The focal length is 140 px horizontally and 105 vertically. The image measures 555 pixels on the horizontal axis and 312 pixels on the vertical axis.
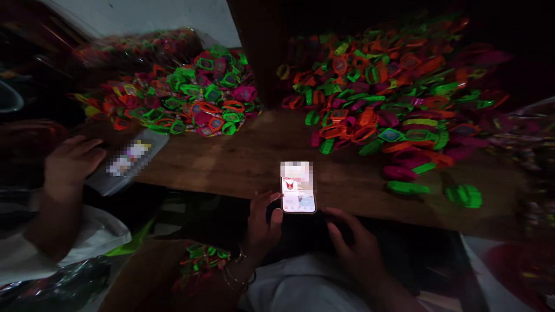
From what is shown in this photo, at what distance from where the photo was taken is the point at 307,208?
285 millimetres

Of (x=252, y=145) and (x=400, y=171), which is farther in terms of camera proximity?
(x=252, y=145)

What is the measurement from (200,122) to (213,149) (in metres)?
0.11

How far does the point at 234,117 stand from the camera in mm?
375

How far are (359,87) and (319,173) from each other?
374 mm

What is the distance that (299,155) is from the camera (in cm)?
35.6

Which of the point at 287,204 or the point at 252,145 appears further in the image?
the point at 252,145

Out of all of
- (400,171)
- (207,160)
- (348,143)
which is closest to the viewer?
(400,171)

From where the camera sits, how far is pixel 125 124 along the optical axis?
51.6 cm

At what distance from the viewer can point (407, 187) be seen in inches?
10.45

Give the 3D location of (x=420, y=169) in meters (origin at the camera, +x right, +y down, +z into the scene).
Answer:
(0.300, 0.036, 0.277)

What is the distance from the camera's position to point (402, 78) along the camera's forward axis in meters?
0.36

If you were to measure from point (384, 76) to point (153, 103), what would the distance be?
2.309 ft

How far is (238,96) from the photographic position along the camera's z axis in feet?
1.22

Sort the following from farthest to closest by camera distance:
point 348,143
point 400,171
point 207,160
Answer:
point 207,160 → point 348,143 → point 400,171

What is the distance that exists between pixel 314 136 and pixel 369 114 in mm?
134

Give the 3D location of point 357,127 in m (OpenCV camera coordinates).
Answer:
(0.210, -0.097, 0.338)

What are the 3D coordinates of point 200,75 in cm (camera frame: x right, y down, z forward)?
(-21.5, -31.8, 40.3)

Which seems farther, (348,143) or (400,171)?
(348,143)

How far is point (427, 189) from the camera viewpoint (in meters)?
0.26

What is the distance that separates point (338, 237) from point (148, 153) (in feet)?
1.89

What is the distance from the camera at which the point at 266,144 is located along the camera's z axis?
388 mm

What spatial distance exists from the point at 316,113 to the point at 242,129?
0.23m
